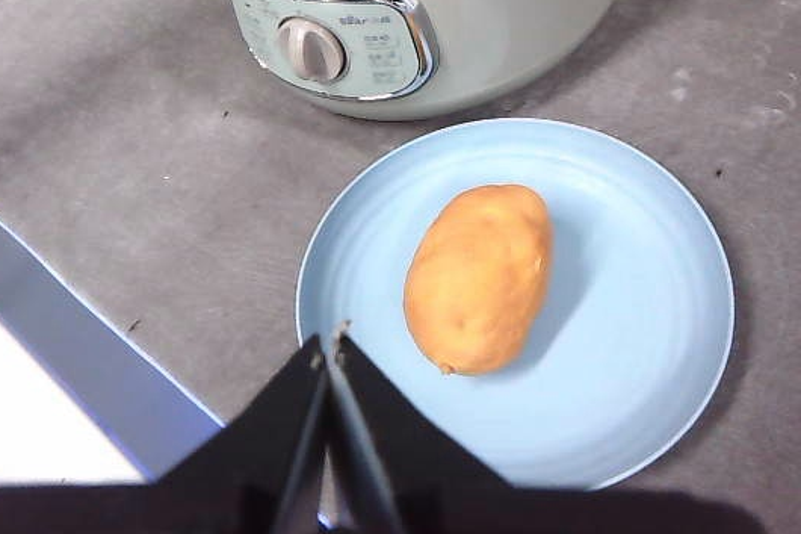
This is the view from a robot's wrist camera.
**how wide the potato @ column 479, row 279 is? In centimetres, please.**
6.1 centimetres.

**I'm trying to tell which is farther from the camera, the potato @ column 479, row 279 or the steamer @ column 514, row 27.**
The steamer.

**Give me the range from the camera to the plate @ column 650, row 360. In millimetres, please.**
308 millimetres.

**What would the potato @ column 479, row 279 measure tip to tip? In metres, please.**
0.093 metres.

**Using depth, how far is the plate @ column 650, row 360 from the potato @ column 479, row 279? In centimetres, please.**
9.0 centimetres.

